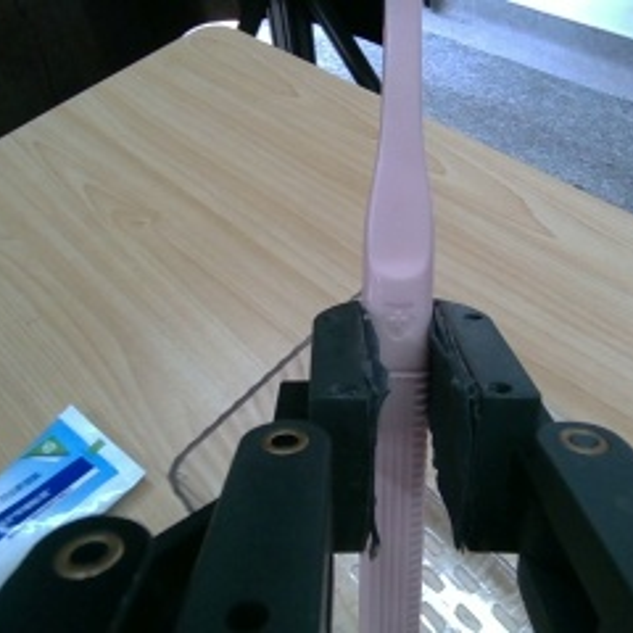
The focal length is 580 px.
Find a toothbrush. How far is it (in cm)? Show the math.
Pixel: (396, 296)
Edges: (367, 316), (431, 316)
Span in the image = 431 - 367 = 64 px
Physical span: about 1.1 cm
Depth = focal length * physical span / span in the image = 580 * 1.1 / 64 = 10.0 cm
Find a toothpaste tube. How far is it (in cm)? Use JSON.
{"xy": [75, 473], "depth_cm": 26.5}
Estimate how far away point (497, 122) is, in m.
1.34
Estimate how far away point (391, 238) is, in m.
0.10
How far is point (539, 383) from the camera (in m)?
0.29
